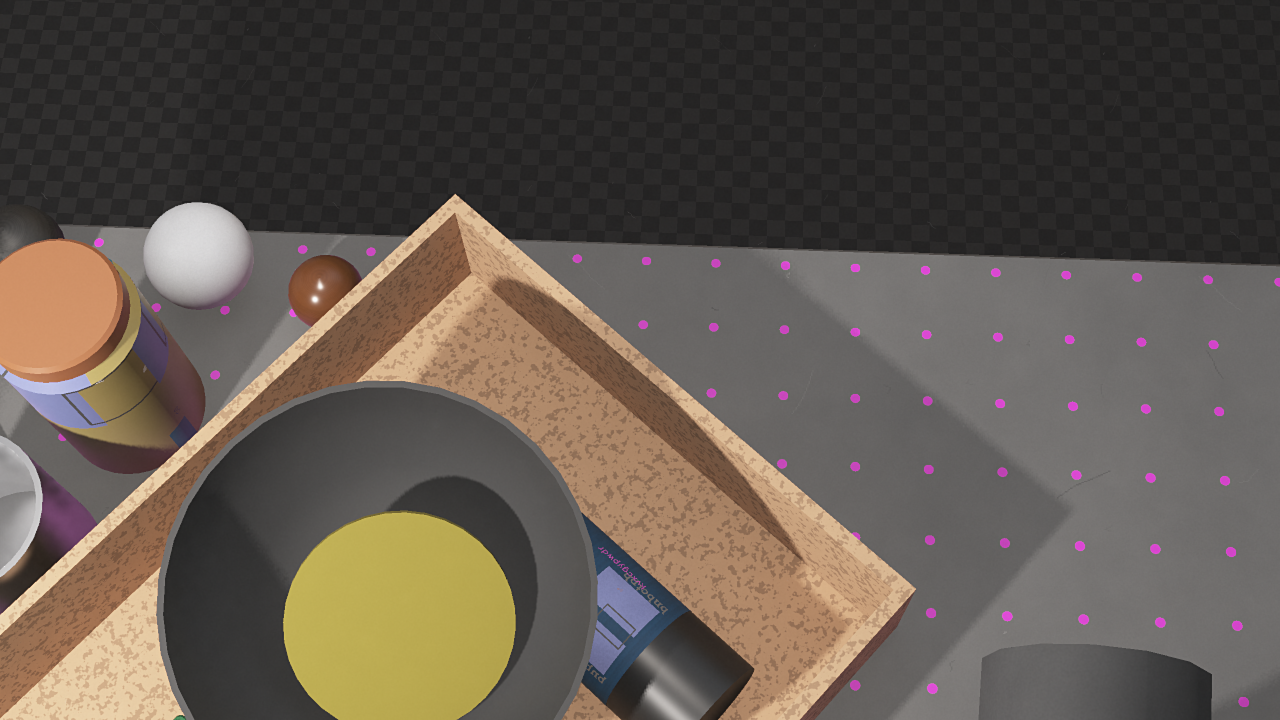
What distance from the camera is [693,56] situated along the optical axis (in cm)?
191.5

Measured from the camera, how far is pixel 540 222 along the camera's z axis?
184.2 centimetres

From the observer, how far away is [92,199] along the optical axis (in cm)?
186.5

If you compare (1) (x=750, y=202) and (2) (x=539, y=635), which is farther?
(1) (x=750, y=202)

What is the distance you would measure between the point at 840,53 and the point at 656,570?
1166 mm

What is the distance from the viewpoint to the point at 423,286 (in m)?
0.886

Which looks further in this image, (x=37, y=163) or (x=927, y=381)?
(x=37, y=163)

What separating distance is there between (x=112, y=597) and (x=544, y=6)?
4.023ft

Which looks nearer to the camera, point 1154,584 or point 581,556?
point 581,556

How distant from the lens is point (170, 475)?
2.647ft

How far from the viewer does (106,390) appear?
787 millimetres

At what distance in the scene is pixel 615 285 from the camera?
3.022ft

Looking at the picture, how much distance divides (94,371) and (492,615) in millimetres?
212

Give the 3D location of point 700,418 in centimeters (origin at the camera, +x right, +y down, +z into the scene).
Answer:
(2.9, 2.8, 81.2)

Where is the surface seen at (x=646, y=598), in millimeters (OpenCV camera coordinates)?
(3, 111, 796)

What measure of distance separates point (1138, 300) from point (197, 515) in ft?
1.633

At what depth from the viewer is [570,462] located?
88.1cm

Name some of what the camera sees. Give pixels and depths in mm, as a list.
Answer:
- ball [198,256]: 874 mm
